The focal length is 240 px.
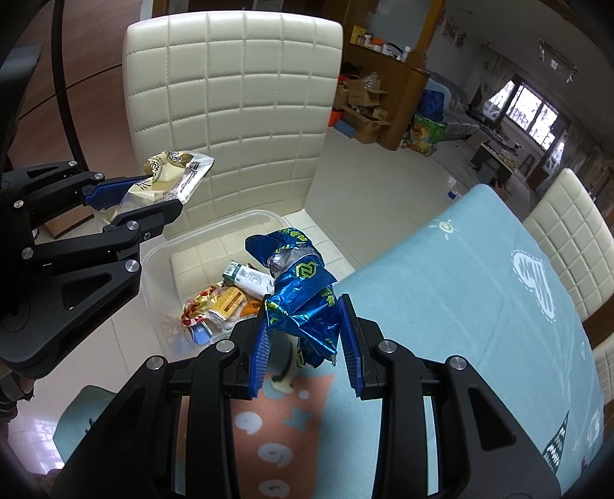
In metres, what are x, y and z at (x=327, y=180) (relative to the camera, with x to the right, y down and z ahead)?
(0.144, -0.440, 1.542)

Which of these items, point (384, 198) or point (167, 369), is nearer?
point (167, 369)

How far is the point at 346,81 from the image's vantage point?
1722mm

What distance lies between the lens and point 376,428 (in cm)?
12.8

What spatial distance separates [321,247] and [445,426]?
57.5 centimetres

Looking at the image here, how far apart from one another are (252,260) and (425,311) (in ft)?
1.407

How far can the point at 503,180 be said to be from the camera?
6.942ft

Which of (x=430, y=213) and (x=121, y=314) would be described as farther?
(x=430, y=213)

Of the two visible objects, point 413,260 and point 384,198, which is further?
point 384,198

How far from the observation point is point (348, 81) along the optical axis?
1.706 metres

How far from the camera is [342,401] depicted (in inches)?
5.47

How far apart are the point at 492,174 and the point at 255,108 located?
3.046 m

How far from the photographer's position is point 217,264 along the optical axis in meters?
0.526

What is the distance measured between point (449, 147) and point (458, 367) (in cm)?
353.3

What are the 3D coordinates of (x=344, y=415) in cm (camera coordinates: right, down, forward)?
(2.6, 11.7, 13.3)

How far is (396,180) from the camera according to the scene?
174.0cm

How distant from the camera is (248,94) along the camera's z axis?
13.29 inches

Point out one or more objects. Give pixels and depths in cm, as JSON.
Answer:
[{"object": "bin", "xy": [215, 234], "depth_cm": 40.6}, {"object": "crumpled blue foil wrapper", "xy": [303, 295], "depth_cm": 9.9}, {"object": "light blue cloth", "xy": [480, 306], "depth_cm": 21.1}]
